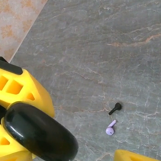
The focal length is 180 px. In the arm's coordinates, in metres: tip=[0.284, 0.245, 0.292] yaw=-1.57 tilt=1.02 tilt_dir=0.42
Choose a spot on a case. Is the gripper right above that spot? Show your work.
Case: at (40, 133)
Where the gripper would land: (74, 157)
Error right in the picture ≈ -0.012 m
Error up in the picture ≈ 0.011 m
Picture right, in the arm's axes = (cos(yaw), sin(yaw)) = (cos(-1.57), sin(-1.57)) = (0.001, -1.000)
Picture up, in the arm's axes = (-sin(yaw), cos(yaw)) = (1.000, 0.001)
Move = error right · picture right + error up · picture up = -0.012 · (0.001, -1.000) + 0.011 · (1.000, 0.001) = (0.011, 0.012) m
Target = tip + move = (0.284, 0.245) + (0.011, 0.012) = (0.295, 0.257) m
Length of the move = √(0.011² + 0.012²) = 0.016 m
Lined up (within 0.02 m)? 0.016 < 0.02, so yes
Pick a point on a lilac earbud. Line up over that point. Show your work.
Lilac earbud: at (111, 128)
Where the gripper would land: (74, 157)
Error right in the picture ≈ -0.082 m, ignoring height (the point only appears right of the landing spot because of the viewpoint)
Error up in the picture ≈ 0.078 m
Picture right, in the arm's axes = (cos(yaw), sin(yaw)) = (cos(-1.57), sin(-1.57)) = (0.001, -1.000)
Picture up, in the arm's axes = (-sin(yaw), cos(yaw)) = (1.000, 0.001)
Move = error right · picture right + error up · picture up = -0.082 · (0.001, -1.000) + 0.078 · (1.000, 0.001) = (0.078, 0.082) m
Target = tip + move = (0.284, 0.245) + (0.078, 0.082) = (0.362, 0.327) m
Length of the move = √(0.078² + 0.082²) = 0.113 m
Lined up before the move (within 0.02 m)? 0.113 ≥ 0.02, so no
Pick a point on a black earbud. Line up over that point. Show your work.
Black earbud: at (115, 108)
Where the gripper would land: (74, 157)
Error right in the picture ≈ -0.067 m, ignoring height (the point only appears right of the landing spot because of the viewpoint)
Error up in the picture ≈ 0.117 m
Picture right, in the arm's axes = (cos(yaw), sin(yaw)) = (cos(-1.57), sin(-1.57)) = (0.001, -1.000)
Picture up, in the arm's axes = (-sin(yaw), cos(yaw)) = (1.000, 0.001)
Move = error right · picture right + error up · picture up = -0.067 · (0.001, -1.000) + 0.117 · (1.000, 0.001) = (0.117, 0.067) m
Target = tip + move = (0.284, 0.245) + (0.117, 0.067) = (0.401, 0.312) m
Length of the move = √(0.117² + 0.067²) = 0.135 m
Lined up before the move (within 0.02 m)? 0.135 ≥ 0.02, so no
